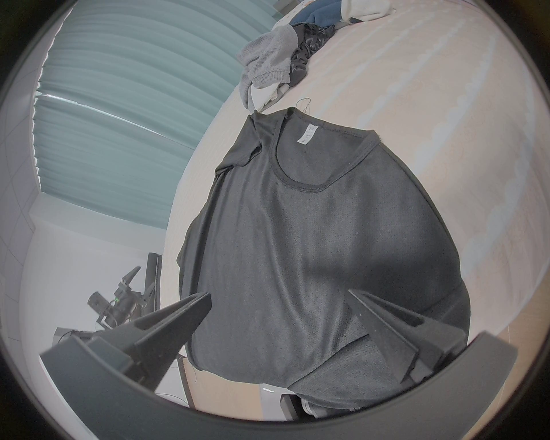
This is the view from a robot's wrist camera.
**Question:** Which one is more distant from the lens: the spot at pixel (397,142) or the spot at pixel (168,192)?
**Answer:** The spot at pixel (168,192)

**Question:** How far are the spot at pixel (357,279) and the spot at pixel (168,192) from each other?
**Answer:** 91.7 inches

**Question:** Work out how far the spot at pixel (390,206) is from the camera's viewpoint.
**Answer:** 3.8 inches

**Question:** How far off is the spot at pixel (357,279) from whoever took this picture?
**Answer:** 3.9 inches

